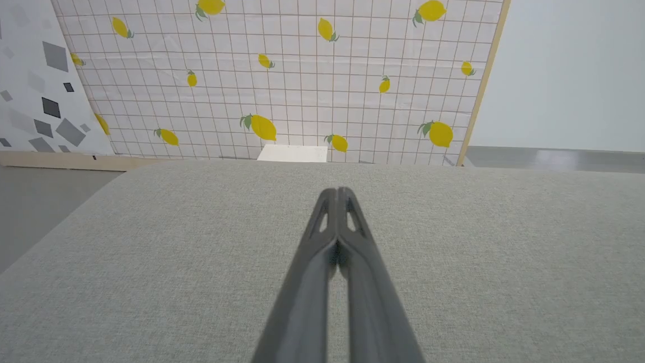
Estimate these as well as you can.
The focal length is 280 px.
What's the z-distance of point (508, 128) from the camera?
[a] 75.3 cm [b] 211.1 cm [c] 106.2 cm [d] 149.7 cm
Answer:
c
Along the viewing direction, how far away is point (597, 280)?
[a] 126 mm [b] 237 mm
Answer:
b
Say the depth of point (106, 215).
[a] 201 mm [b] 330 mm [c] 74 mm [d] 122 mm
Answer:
b
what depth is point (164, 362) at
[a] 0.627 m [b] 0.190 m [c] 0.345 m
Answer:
b
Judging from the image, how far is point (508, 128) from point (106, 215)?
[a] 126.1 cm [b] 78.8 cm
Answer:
a
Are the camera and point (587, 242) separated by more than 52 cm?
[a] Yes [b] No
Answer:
b
